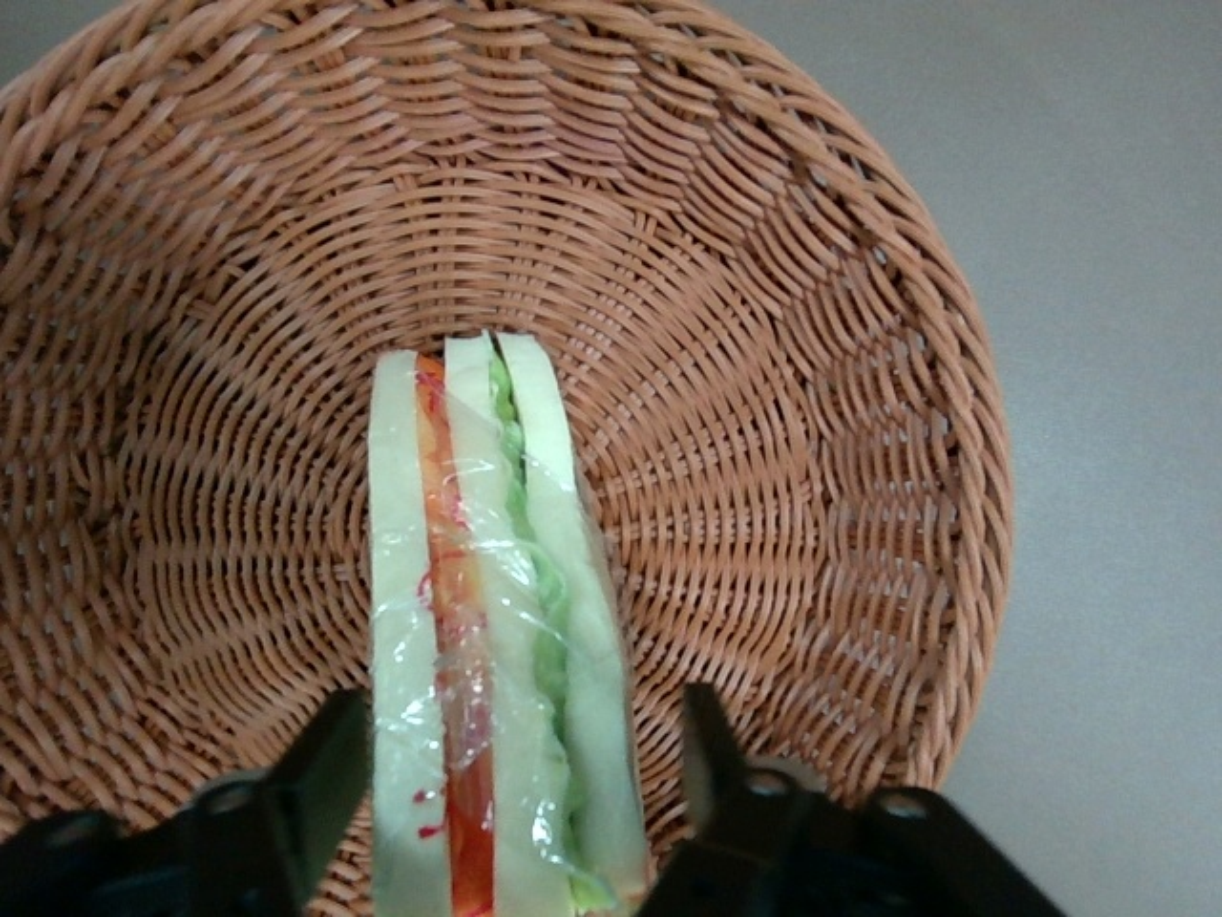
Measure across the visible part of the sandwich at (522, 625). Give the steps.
Actual size: about 4.9 cm
Endpoints: (372, 627), (617, 624)
Apparent size = sqrt((617 - 372)^2 + (627 - 624)^2) = 245 px
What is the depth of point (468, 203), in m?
0.213
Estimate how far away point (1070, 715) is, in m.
0.261
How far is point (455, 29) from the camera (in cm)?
17.9
